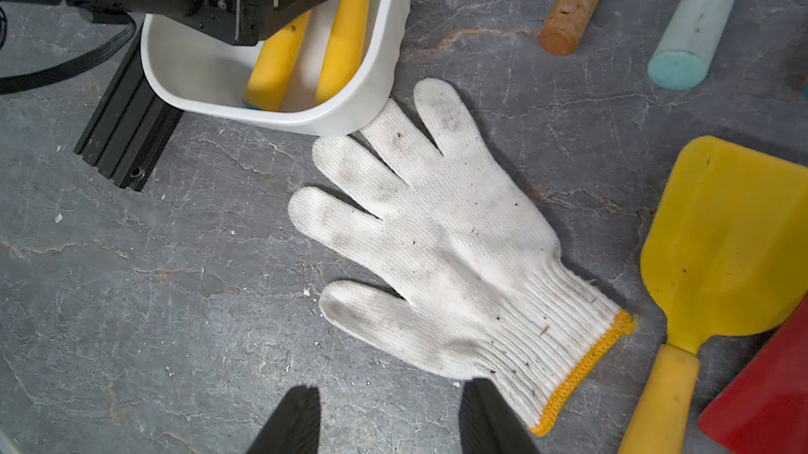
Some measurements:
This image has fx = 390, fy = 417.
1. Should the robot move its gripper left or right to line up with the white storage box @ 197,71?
left
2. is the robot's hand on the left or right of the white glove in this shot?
left
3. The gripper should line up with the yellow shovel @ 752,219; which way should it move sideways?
right
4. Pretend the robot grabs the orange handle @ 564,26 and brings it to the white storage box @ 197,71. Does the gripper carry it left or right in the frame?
left
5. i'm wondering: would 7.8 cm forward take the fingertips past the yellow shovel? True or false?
False
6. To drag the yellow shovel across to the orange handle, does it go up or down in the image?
up
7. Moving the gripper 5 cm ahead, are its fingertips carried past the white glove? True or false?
False
